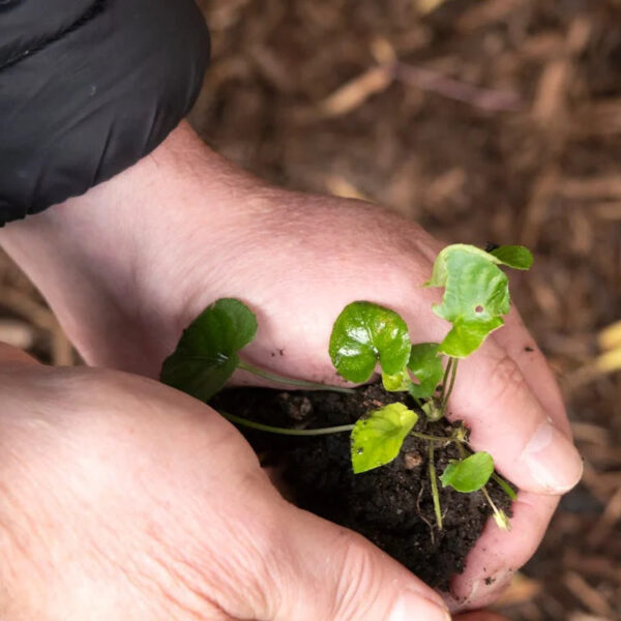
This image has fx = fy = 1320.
Need to know how long the wood chip at (357, 91) is before moving on.
A. 76 millimeters
B. 43 millimeters
B. 43 millimeters
For my lab report, what is the width of the plant stem at (285, 429)?
2 millimeters
Tell me the width of the glossy leaf at (469, 297) in the real world.
23 millimeters
How wide is the wood chip at (357, 91), so I know how far to open the claw?
14 millimeters
I need to know which of the plant stem at (285, 429) and the wood chip at (357, 91) is farther from the camera.
A. the wood chip
B. the plant stem
A. the wood chip
